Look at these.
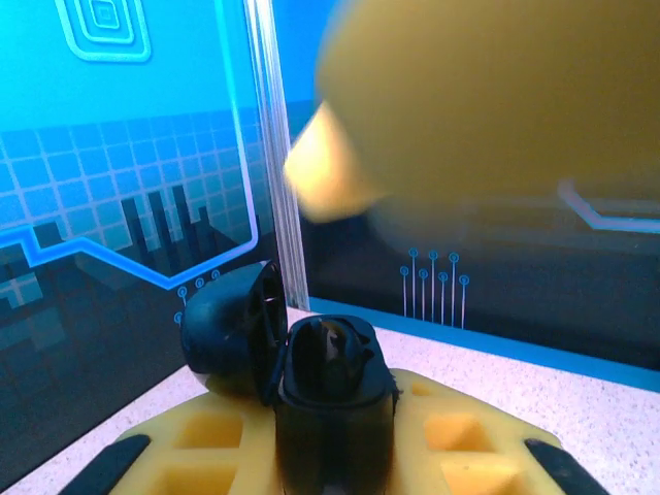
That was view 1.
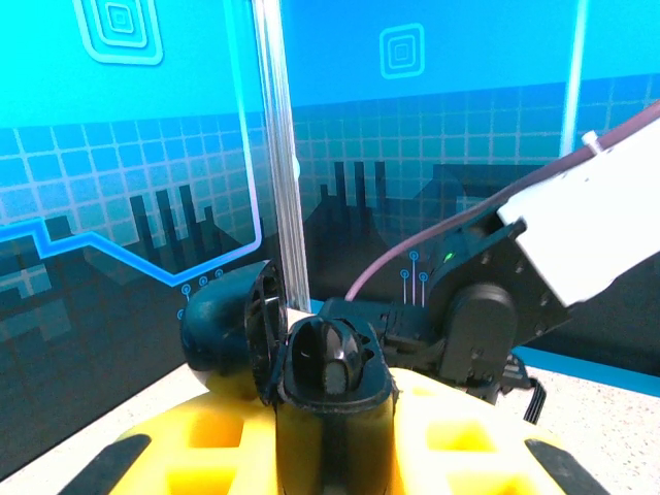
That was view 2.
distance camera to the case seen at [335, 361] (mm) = 64
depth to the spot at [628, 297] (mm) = 571
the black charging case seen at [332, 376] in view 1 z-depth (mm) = 65
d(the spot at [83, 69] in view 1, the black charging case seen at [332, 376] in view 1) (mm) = 594
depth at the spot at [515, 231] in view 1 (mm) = 619
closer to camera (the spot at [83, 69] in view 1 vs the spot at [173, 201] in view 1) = spot at [83, 69] in view 1
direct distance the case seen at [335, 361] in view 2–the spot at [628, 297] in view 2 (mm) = 666
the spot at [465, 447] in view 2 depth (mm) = 66
